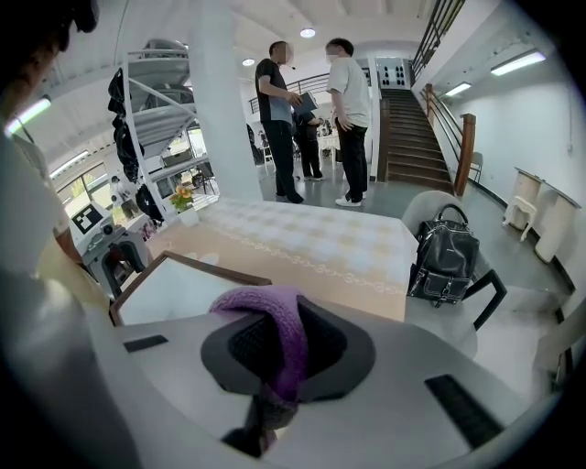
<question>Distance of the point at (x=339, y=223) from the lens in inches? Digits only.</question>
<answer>13.5</answer>
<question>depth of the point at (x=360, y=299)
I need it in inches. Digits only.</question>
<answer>7.0</answer>
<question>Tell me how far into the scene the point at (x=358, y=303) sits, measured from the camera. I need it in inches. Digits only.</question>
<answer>6.8</answer>
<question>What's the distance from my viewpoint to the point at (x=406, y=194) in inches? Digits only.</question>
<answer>59.6</answer>
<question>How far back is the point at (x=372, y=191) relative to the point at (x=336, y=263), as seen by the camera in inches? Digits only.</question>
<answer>56.6</answer>
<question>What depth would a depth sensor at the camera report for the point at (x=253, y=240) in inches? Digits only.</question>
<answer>13.3</answer>
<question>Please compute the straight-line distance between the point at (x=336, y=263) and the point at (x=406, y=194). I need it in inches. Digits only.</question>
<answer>77.6</answer>
